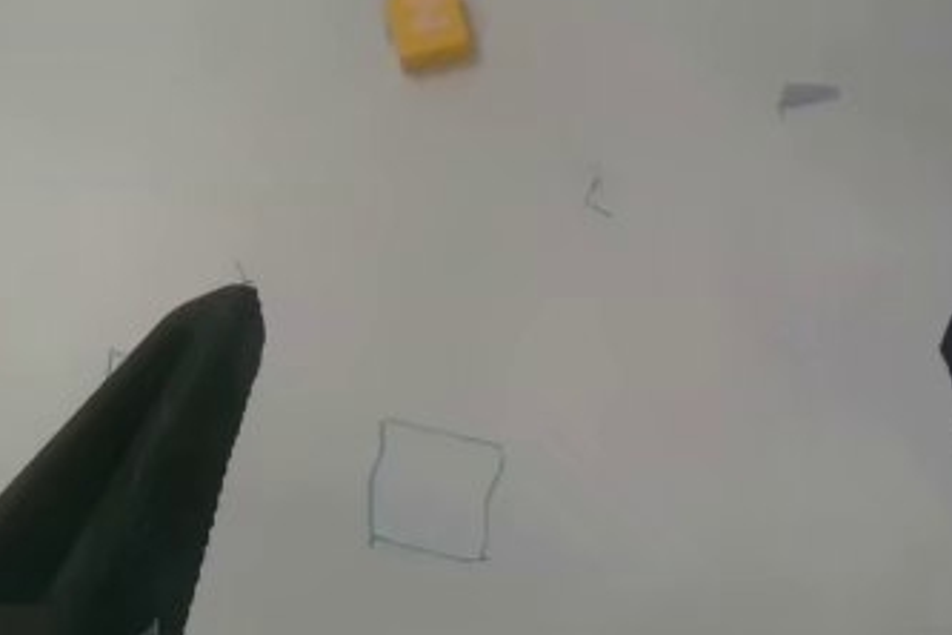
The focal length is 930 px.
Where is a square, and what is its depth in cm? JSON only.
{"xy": [438, 467], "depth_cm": 37.1}
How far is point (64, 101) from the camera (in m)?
0.374
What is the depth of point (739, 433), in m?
0.384
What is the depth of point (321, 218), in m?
0.379
